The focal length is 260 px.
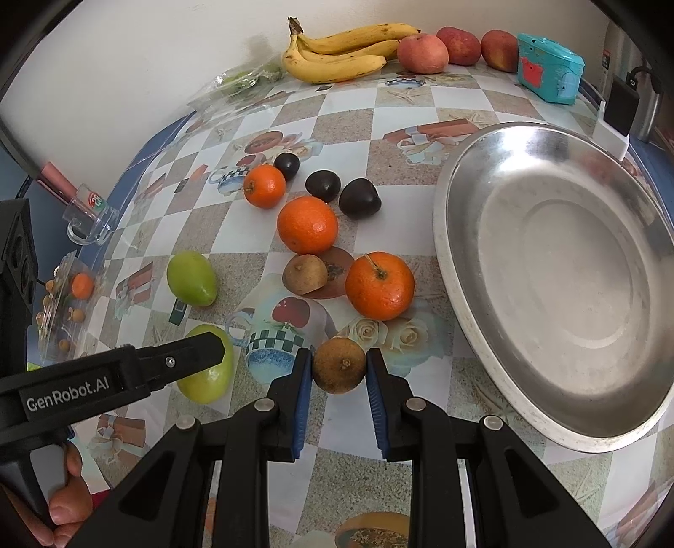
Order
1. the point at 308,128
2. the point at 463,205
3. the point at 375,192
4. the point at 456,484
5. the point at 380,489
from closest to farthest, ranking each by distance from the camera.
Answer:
1. the point at 456,484
2. the point at 380,489
3. the point at 463,205
4. the point at 375,192
5. the point at 308,128

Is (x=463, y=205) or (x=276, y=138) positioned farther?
(x=276, y=138)

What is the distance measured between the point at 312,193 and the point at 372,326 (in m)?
0.111

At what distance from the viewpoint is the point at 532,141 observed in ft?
0.453

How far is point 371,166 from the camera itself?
0.651 feet

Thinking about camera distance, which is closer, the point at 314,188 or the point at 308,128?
the point at 314,188

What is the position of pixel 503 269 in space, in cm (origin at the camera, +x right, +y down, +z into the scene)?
(10.3, -1.3, 13.5)

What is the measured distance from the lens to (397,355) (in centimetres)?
13.8

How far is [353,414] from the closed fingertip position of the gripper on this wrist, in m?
0.034

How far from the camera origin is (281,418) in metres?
0.074

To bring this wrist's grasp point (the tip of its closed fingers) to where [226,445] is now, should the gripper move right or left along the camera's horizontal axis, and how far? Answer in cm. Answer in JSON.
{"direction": "left", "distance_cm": 3.1}

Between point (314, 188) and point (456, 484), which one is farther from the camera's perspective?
point (314, 188)

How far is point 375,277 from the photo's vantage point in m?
0.128

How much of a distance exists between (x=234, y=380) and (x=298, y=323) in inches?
2.39

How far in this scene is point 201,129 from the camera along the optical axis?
0.364 metres

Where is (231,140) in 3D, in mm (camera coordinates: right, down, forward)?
(-147, -211, 299)

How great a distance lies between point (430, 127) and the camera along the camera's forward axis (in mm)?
199

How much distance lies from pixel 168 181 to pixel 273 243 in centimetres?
28.1

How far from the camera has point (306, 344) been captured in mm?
155

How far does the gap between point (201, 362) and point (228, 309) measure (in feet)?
0.222

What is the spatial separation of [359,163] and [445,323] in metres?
0.150

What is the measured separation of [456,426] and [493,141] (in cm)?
18.8

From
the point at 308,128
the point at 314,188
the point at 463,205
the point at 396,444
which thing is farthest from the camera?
the point at 308,128

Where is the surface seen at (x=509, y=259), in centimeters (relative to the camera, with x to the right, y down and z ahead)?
(11.0, -1.9, 13.6)

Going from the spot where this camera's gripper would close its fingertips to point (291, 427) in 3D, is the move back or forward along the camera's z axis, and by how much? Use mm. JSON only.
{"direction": "back", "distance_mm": 59}

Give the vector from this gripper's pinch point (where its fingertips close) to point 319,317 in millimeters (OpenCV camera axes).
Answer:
(-11, -19, 31)

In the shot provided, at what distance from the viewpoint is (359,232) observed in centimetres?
17.7
